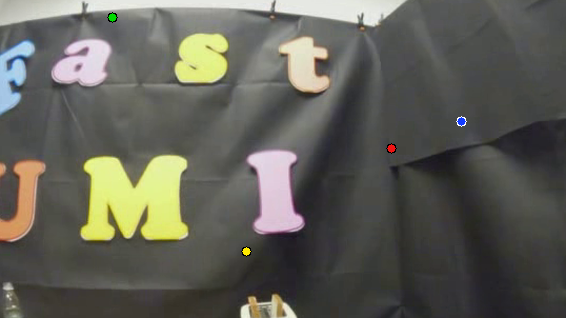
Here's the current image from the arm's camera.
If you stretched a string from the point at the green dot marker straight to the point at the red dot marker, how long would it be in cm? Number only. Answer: 127.1
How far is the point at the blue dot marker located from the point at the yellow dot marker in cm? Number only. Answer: 79.4
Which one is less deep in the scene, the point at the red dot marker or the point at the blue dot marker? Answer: point at the blue dot marker
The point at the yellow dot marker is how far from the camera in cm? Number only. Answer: 102.4
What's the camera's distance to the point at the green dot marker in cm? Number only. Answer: 115.6
